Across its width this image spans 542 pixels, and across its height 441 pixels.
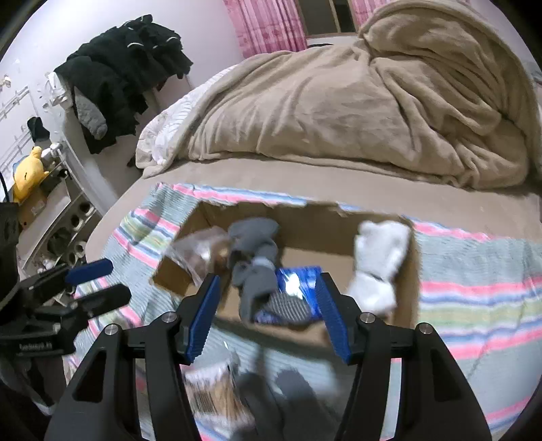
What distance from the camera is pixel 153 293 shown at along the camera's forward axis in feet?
0.781

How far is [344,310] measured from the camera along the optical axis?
8.1 centimetres

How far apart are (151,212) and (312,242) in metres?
0.315

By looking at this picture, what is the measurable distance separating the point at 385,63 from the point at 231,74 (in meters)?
0.440

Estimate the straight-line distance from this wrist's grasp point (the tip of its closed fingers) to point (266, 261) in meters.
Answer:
0.074

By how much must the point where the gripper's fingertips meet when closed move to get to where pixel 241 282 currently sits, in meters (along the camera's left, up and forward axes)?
(0.028, -0.024, 0.076)

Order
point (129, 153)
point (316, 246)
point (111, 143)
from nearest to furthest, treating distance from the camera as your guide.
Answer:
point (316, 246) → point (111, 143) → point (129, 153)

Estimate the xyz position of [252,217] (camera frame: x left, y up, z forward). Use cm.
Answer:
(1.8, 0.6, 24.5)

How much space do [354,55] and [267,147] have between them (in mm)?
382

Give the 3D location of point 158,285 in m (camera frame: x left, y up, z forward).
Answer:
(0.116, -0.066, 0.193)

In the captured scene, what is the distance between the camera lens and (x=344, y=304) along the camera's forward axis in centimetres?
8.4

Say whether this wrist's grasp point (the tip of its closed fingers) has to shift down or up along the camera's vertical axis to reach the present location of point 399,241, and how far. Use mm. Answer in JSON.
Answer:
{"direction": "up", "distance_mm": 20}

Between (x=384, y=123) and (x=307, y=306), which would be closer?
(x=307, y=306)

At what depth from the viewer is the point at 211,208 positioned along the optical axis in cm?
26.5

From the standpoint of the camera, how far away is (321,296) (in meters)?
0.104

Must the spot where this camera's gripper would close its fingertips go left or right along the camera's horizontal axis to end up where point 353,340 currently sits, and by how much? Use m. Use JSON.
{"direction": "right", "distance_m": 0.031}

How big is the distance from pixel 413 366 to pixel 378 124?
37.0cm

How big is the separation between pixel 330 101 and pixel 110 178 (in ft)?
5.715

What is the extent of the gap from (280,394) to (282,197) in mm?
262

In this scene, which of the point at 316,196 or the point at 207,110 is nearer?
the point at 316,196

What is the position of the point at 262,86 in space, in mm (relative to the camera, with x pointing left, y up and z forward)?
(14, 354, 463)

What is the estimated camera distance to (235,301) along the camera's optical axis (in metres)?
0.227

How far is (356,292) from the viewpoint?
6.62 inches

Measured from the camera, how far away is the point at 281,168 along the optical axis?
0.437 m

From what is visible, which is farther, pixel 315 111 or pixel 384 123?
pixel 315 111

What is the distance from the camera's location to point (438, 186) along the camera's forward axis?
29.5 cm

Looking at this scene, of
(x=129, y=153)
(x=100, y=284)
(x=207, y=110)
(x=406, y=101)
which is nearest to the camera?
(x=406, y=101)
